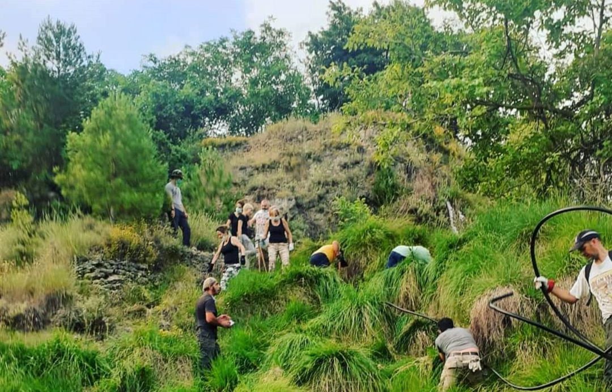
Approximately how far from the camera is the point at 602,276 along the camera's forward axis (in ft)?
18.4

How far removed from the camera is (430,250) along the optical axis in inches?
451

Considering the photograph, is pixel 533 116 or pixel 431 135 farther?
pixel 431 135

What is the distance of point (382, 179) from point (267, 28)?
16.7 m

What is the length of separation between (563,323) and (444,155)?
42.1 feet

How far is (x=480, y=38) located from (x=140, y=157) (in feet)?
24.1

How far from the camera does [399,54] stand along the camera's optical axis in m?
12.4

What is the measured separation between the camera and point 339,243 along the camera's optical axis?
1267 cm

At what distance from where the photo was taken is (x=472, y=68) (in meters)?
10.3

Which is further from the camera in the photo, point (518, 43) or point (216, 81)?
point (216, 81)

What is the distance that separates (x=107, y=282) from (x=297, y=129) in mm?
11780

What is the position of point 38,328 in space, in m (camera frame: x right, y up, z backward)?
(-4.32, -2.15, -9.66)

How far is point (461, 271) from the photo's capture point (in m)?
8.62

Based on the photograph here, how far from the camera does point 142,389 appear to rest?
8.01 metres

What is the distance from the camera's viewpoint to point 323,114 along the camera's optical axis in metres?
26.4

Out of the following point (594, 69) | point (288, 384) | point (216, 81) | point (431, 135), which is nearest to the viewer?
point (288, 384)

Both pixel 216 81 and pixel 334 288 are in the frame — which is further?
pixel 216 81

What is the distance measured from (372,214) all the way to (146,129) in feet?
20.9

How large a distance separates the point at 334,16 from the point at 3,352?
2414cm

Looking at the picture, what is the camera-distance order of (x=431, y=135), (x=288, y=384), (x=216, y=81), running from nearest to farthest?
(x=288, y=384) → (x=431, y=135) → (x=216, y=81)

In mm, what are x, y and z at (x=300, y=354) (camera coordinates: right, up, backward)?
(-79, -2100, -7914)

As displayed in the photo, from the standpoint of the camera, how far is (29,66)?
1458 cm

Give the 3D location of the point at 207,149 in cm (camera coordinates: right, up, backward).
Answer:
(-341, 163, -2073)
